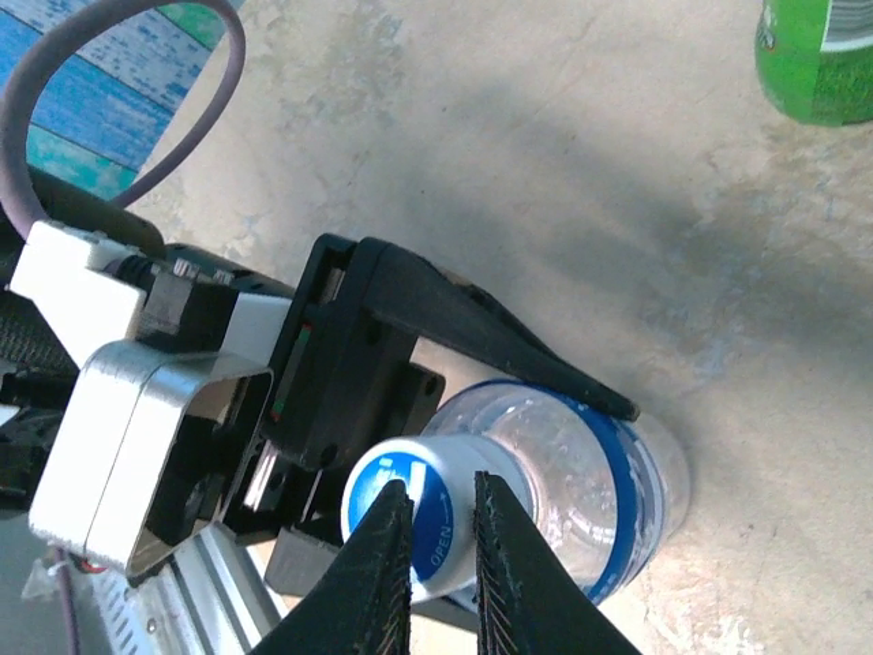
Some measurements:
Is the gripper currently to the right of the green bottle at (819, 62), so that it must move left?
[A] Yes
[B] No
Answer: [B]
distance camera the green bottle at (819, 62)
[A] 0.099 meters
[B] 0.190 meters
Answer: [B]
Should the gripper go up or down in the onboard camera view so it's aimed squarely at the green bottle at (819, 62)?
[A] down
[B] up
Answer: [B]
